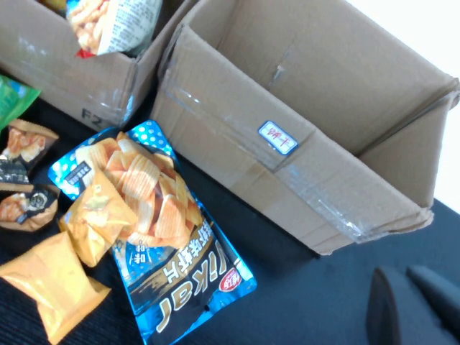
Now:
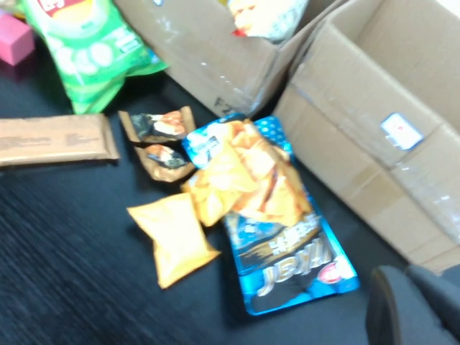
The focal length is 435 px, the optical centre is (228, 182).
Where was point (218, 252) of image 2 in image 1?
[109, 289]
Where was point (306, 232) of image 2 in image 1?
[198, 250]
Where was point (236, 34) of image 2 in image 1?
[82, 55]
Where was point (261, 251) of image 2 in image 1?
[155, 282]
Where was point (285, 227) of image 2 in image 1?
[177, 250]
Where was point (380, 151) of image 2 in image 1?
[261, 155]
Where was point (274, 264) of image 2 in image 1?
[170, 294]
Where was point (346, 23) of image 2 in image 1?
[208, 16]
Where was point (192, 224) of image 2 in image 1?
[74, 269]
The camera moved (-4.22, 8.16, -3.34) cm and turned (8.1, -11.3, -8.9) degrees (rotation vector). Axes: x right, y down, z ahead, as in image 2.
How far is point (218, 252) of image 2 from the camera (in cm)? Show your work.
Match in image 1: (109, 289)
Lens distortion: small
With the camera's turn undone = (109, 289) rotated by (-8.1, 11.3, 8.9) degrees = (175, 338)
Shift in y = 338 - 252 = 86 px
Pixels from centre = 338 - 182 = 156 px
Depth = (focal length * move down - pixels from centre * move ahead) / shift = (435 * 8.16 - 156 * (-3.34)) / 86 = (3549.6 - (-521.04)) / 86 = 4070.64 / 86 = 47.3 cm
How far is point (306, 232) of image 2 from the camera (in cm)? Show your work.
Match in image 1: (198, 250)
Lens distortion: small
With the camera's turn undone = (198, 250) rotated by (-8.1, 11.3, 8.9) degrees = (269, 316)
Shift in y = 316 - 232 = 84 px
Pixels from centre = 316 - 182 = 134 px
Depth = (focal length * move down - pixels from centre * move ahead) / shift = (435 * 8.16 - 134 * (-3.34)) / 84 = (3549.6 - (-447.56)) / 84 = 3997.16 / 84 = 47.6 cm
